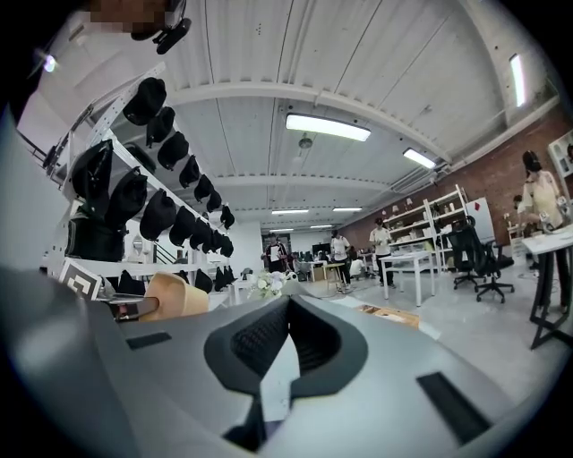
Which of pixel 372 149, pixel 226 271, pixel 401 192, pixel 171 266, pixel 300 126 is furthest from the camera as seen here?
pixel 401 192

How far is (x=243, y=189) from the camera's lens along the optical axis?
324.2 cm

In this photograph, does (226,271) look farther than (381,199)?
No

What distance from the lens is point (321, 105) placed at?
54.00 inches

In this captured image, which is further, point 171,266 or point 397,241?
point 397,241

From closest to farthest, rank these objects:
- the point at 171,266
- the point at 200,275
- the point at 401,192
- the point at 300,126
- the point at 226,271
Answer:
the point at 171,266
the point at 200,275
the point at 300,126
the point at 226,271
the point at 401,192

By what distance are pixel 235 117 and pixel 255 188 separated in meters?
1.909

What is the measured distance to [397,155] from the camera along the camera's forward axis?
2.277 meters

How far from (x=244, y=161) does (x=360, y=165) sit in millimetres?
2502

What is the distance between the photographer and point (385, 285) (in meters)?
2.004

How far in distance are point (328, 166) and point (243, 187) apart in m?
2.035

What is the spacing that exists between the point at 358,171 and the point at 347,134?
66.88 inches

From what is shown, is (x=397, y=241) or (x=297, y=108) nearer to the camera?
(x=297, y=108)

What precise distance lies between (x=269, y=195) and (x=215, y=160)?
1.808 meters

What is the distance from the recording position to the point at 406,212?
317.2cm

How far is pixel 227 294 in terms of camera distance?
163.7 centimetres

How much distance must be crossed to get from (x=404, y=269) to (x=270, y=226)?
432.4 centimetres

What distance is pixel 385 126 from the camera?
1612 millimetres

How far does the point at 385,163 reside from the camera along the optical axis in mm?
2593

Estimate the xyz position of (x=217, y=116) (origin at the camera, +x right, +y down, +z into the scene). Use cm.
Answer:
(-95.6, -148.9, 134.8)

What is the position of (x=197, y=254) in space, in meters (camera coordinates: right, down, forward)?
(-1.398, 0.382, 1.802)

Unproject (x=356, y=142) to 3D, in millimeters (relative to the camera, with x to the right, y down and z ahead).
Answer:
(1213, -1570, 2050)

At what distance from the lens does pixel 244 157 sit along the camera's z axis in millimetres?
2239
